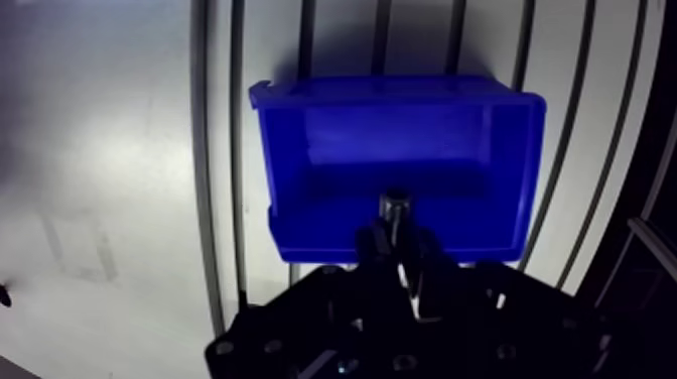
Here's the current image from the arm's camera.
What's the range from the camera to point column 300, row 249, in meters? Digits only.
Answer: 0.241
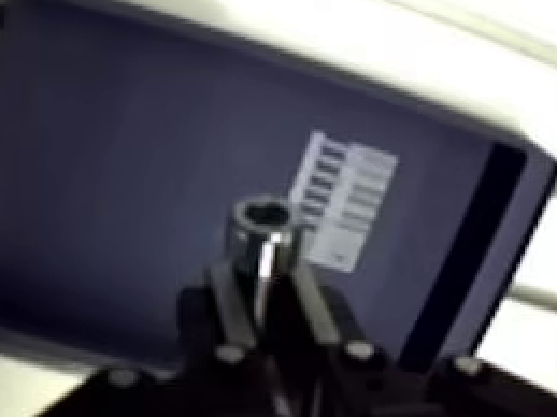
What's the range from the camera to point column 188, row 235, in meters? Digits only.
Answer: 0.315
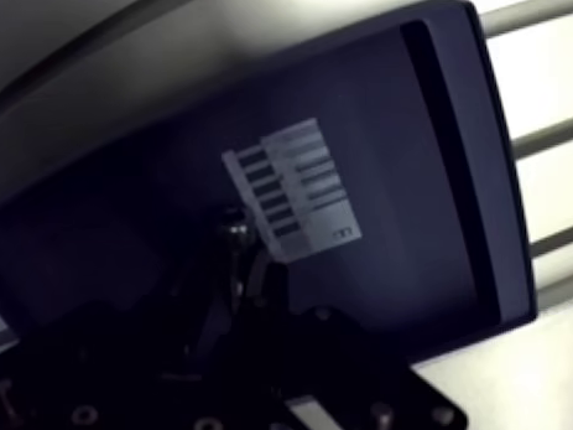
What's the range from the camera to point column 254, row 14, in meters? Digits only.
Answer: 0.149
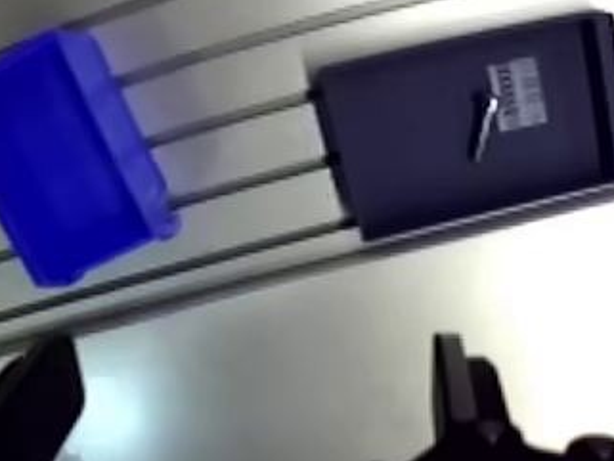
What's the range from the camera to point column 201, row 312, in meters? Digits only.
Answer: 0.568
